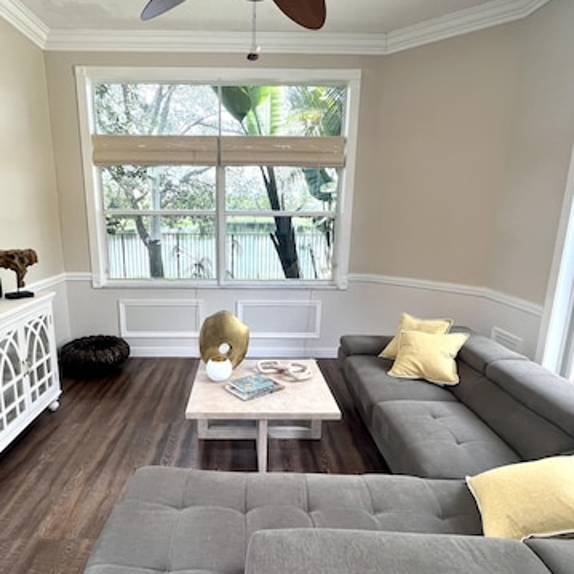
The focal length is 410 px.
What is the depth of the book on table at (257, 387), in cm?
232.0
